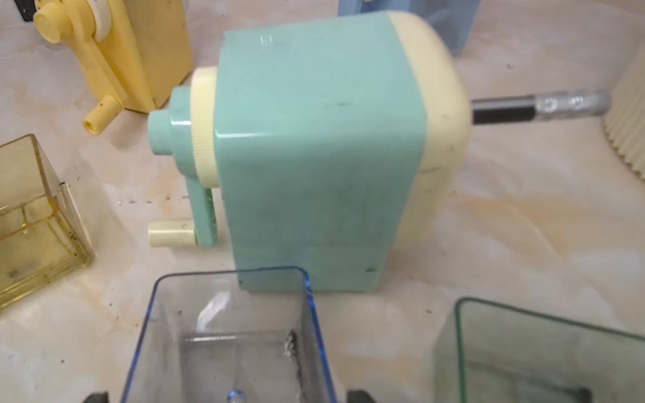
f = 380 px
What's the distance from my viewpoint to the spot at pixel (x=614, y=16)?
29.2cm
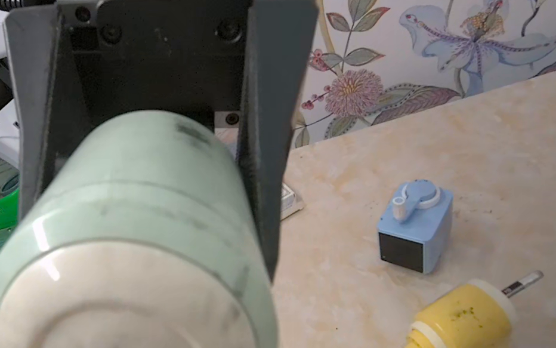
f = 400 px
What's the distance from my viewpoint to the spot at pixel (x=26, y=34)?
10.2cm
